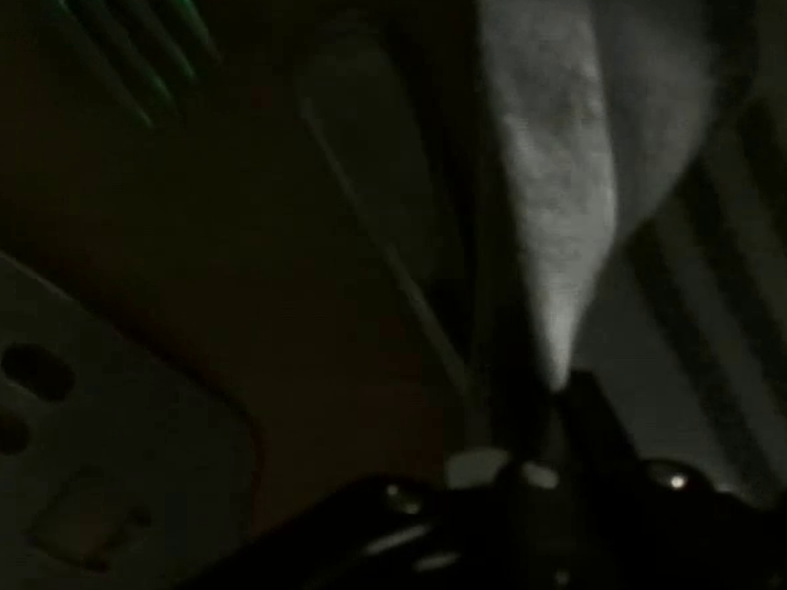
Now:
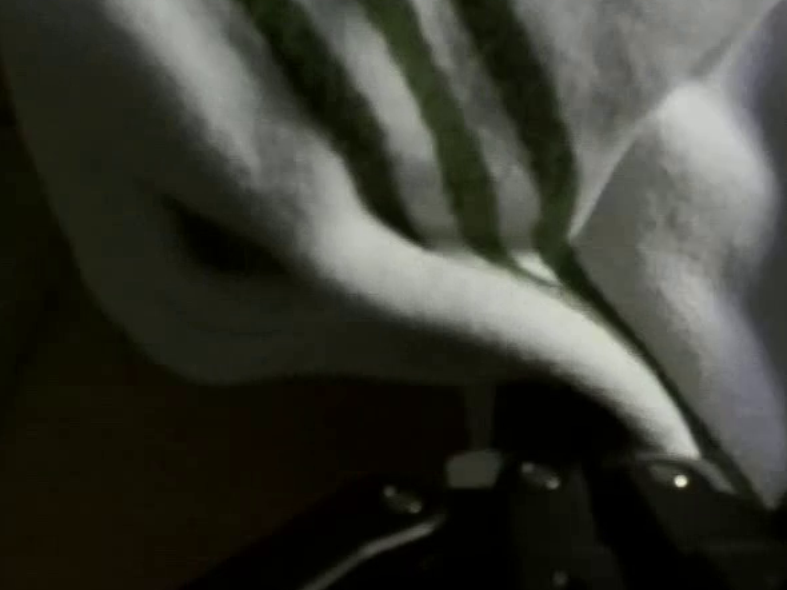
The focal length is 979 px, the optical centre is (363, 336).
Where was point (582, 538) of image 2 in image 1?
on the gripper
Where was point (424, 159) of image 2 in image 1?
out of view
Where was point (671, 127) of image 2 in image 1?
out of view
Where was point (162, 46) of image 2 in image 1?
out of view
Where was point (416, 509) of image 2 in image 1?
on the gripper
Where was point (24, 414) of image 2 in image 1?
hidden
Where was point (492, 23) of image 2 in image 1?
out of view
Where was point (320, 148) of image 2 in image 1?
out of view
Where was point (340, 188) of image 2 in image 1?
out of view
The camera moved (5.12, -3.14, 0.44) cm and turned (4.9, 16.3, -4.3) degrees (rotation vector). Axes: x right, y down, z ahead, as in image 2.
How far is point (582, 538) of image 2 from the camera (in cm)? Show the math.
Same point in image 1: it moves with the camera, so can't triangulate
Depth by eye ≈ 10.9 cm
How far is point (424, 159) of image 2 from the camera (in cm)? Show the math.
Same point in image 1: out of view, so can't triangulate
Depth by eye ≈ 12.8 cm
